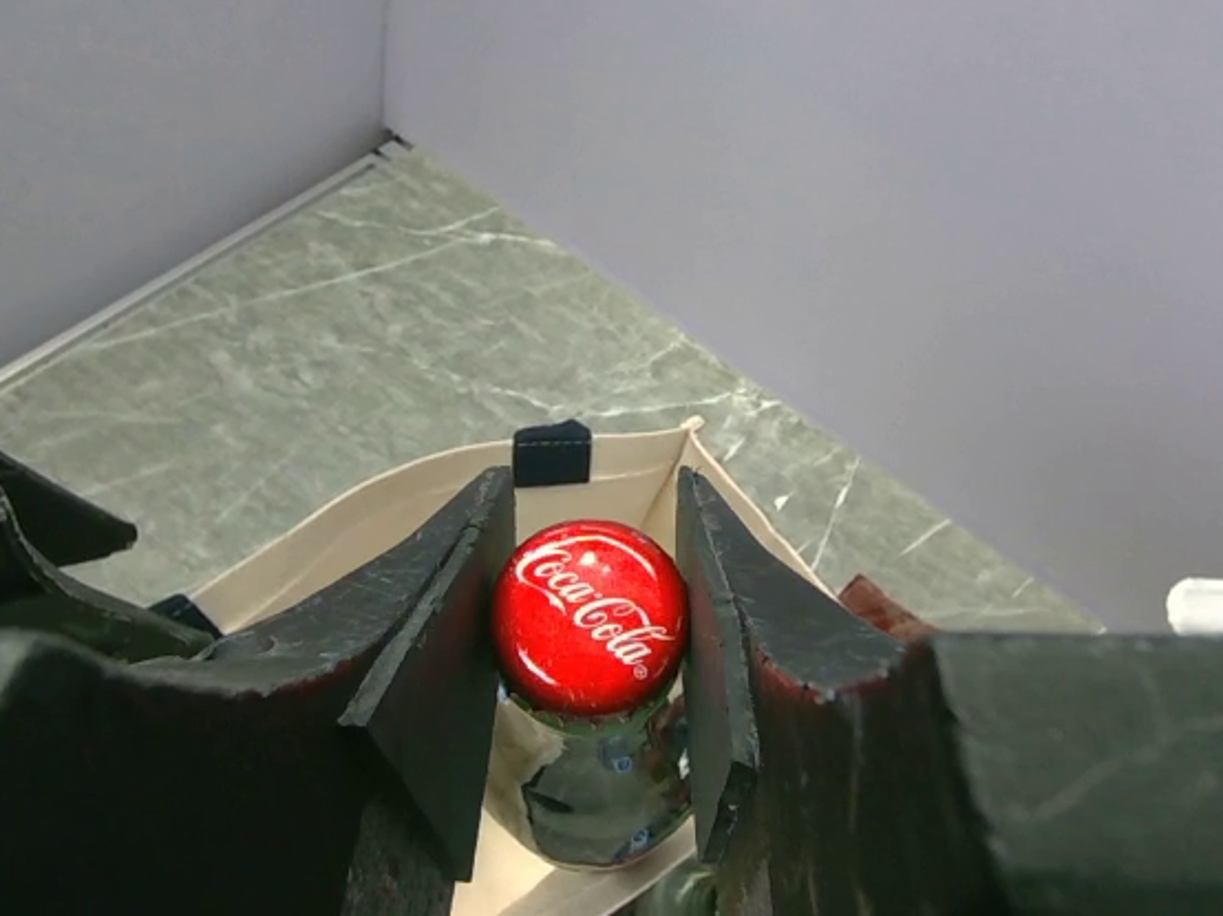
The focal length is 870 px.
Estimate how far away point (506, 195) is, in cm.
85.7
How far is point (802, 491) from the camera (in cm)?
73.3
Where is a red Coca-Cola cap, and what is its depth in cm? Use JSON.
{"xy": [590, 594], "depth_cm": 11.7}
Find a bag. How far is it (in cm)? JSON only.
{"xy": [630, 486], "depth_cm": 44.3}
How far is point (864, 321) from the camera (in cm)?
69.0
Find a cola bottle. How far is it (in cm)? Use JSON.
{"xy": [590, 789], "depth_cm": 14.4}
